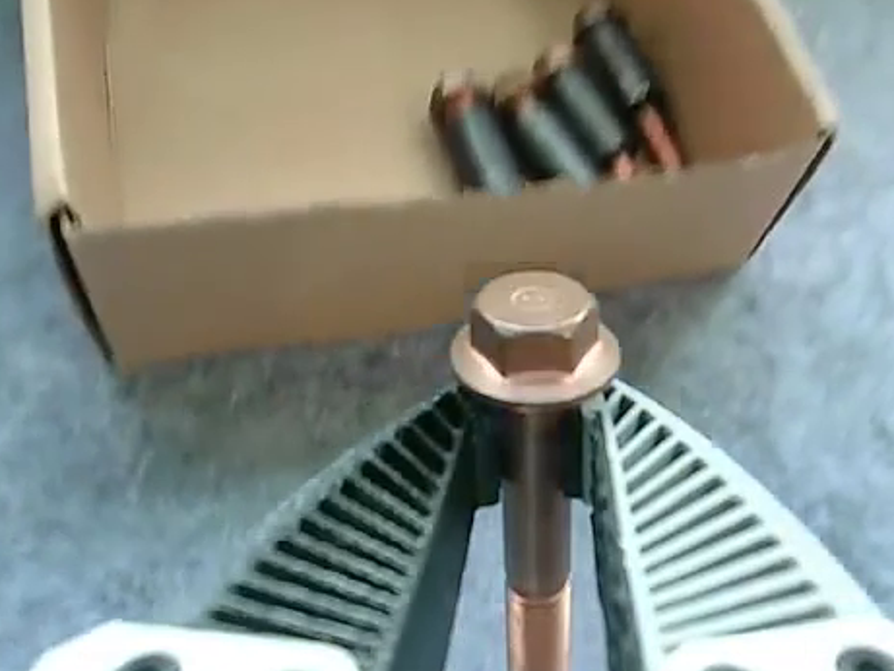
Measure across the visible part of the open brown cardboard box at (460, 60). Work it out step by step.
Actual span ≈ 17.9 cm
Endpoints: (26, 87), (798, 39)
Span in pixels = √((798 - 26)² + (87 - 39)²) = 773 px
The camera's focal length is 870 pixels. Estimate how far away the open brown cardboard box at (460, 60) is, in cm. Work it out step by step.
Distance = focal length · actual span / span in pixels = 870 · 17.9 / 773 = 20.1 cm
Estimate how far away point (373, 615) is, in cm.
8.1
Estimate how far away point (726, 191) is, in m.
0.218
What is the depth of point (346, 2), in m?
0.288
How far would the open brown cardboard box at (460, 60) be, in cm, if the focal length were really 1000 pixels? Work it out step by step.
Distance = focal length · actual span / span in pixels = 1000 · 17.9 / 773 = 23.2 cm
